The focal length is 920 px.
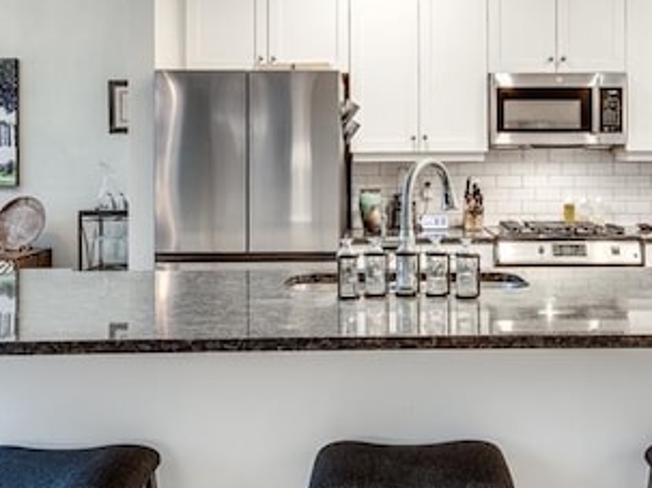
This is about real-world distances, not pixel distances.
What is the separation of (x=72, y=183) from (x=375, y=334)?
4111 millimetres

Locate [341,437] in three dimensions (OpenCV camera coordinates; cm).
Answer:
(4, 48, 226)

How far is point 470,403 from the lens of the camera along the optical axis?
2.27 m

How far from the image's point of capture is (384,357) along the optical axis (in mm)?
2250

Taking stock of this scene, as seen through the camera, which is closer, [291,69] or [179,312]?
[179,312]

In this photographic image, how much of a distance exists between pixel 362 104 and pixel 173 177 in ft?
4.06

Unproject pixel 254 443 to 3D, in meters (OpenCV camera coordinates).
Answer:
(-0.18, 0.49, 2.27)

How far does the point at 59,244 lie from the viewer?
18.4ft

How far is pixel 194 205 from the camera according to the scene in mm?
4420

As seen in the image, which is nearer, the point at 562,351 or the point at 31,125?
the point at 562,351

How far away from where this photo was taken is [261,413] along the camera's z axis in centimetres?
227

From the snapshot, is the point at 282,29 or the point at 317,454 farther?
the point at 282,29

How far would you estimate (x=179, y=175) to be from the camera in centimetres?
441

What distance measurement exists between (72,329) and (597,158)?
13.5 ft

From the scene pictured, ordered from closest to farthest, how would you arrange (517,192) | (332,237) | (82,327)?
1. (82,327)
2. (332,237)
3. (517,192)

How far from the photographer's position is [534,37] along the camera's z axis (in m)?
5.08

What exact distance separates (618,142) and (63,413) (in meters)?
3.75

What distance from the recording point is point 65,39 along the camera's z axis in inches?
218

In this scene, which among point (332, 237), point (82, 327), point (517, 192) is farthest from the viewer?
point (517, 192)

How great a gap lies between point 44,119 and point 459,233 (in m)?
2.60

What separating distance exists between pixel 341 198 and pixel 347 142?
0.34 meters

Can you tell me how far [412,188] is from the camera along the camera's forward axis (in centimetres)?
253

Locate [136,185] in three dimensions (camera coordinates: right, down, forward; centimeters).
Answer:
(-93, -29, 450)
